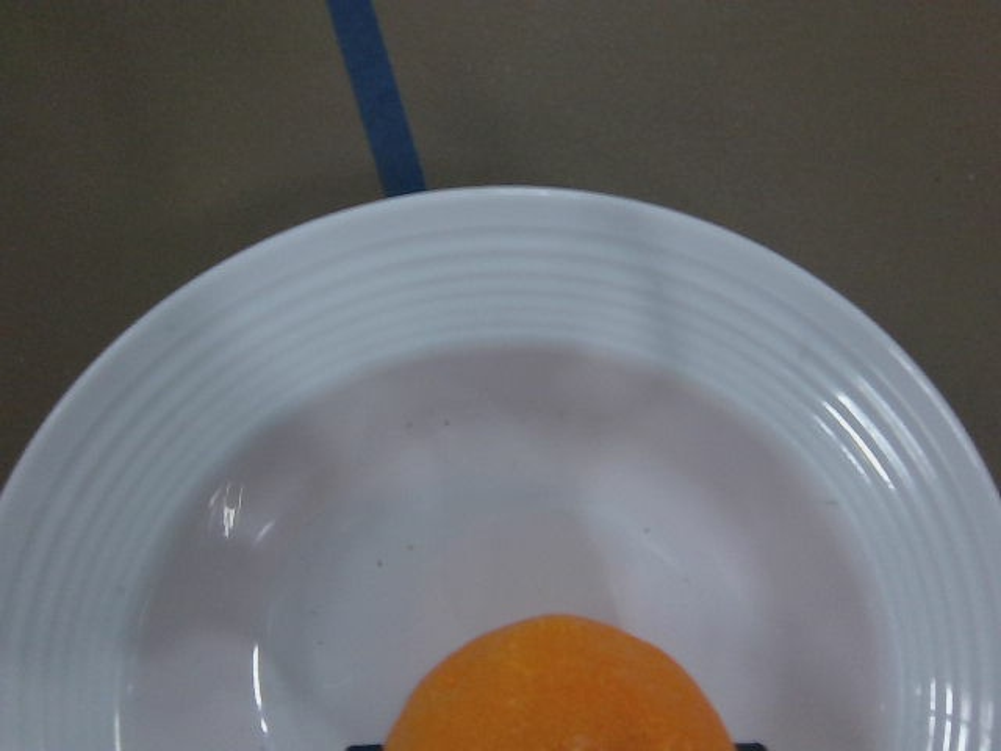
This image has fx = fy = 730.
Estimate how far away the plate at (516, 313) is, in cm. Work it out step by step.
Physical size ~ 19.0 cm
Edges: (16, 469), (984, 469)
Size in pixels = 984 - 16 = 968 px
Depth = focal length * physical size / size in pixels = 730 * 19.0 / 968 = 14.3 cm
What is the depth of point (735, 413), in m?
0.157
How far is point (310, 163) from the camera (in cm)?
16.5
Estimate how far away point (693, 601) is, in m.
0.171
